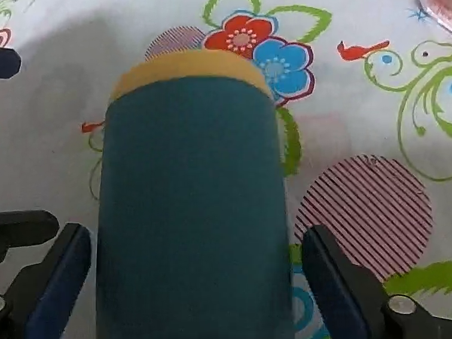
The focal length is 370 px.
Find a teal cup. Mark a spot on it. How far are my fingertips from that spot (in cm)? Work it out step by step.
Where the fingertips would meet: at (198, 237), depth ≈ 12.9 cm
Teal cup: at (192, 236), depth ≈ 9.7 cm
Ahead = object depth - fingertip depth = 9.7 - 12.9 = -3.2 cm
Right of the fingertips ≈ -0.2 cm
Down from the fingertips ≈ -0.9 cm
Total distance = √(ahead² + right² + down²) = √((-3.2)² + (-0.2)² + (-0.9)²) = 3.3 cm
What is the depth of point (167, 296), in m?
0.089
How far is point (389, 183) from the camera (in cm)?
14.3
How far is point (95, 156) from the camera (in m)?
0.184
